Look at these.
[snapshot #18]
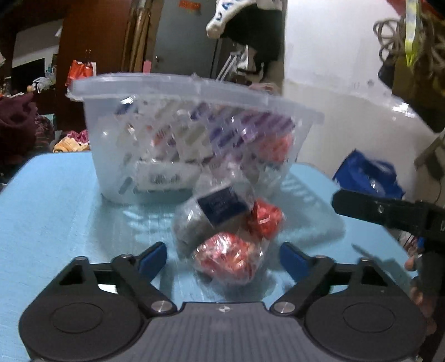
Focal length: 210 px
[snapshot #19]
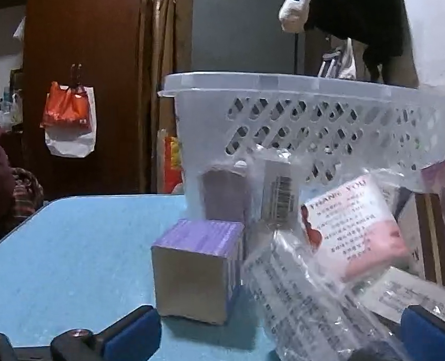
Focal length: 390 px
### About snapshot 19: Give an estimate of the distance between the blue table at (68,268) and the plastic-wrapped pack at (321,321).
192 millimeters

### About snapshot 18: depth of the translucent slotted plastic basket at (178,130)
174 millimeters

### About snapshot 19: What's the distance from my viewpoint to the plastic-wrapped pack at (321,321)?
118 millimeters

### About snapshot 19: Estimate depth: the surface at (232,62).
2722 millimeters

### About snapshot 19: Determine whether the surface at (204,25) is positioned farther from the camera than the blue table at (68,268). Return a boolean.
true

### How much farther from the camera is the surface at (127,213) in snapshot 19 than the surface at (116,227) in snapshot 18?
213 millimeters

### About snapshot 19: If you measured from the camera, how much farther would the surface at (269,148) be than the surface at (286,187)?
45 millimeters

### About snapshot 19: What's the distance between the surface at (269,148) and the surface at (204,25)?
2575 millimeters

